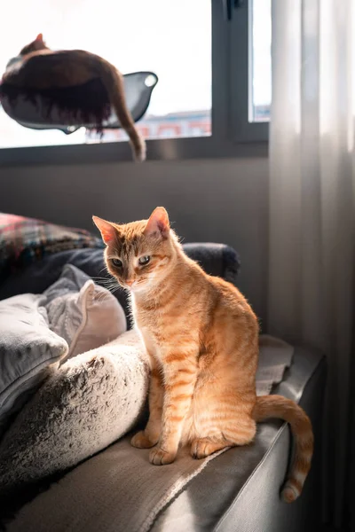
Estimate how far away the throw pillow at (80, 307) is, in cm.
125.1
